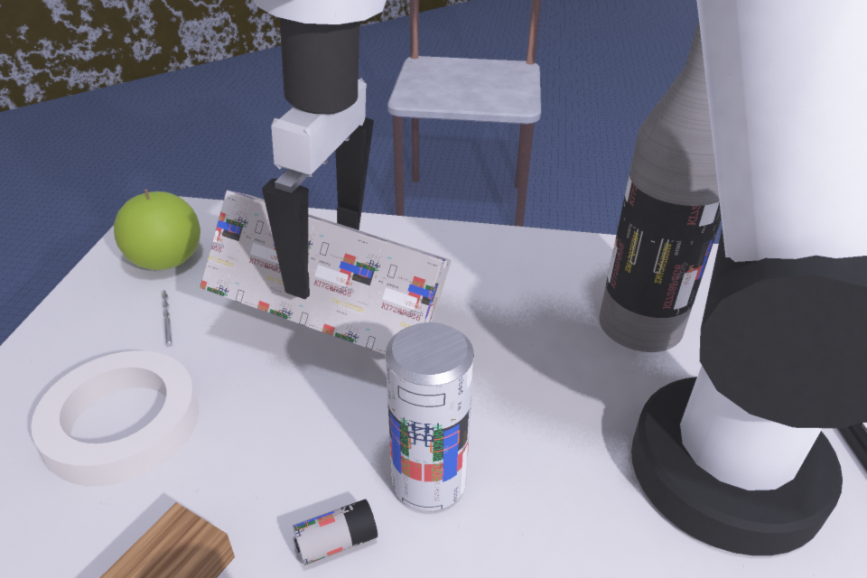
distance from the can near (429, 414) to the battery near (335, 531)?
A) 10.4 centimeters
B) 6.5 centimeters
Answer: A
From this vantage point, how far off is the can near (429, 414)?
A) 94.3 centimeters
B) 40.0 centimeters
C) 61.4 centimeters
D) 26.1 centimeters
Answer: B
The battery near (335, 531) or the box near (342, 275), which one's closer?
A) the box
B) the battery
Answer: B
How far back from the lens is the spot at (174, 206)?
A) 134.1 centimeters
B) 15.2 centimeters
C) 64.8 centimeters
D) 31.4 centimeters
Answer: C
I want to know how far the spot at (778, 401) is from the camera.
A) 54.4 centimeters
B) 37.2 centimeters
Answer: B
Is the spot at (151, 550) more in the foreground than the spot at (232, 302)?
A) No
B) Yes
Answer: B
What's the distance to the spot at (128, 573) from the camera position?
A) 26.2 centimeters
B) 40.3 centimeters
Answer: B
